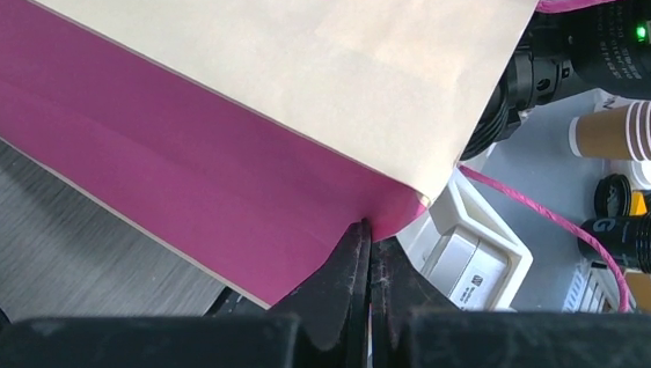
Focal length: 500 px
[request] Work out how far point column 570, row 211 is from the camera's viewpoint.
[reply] ~73.2 cm
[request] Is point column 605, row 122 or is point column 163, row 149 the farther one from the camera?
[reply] point column 605, row 122
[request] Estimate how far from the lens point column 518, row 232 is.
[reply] ~63.9 cm
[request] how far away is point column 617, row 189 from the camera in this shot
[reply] ~78.0 cm
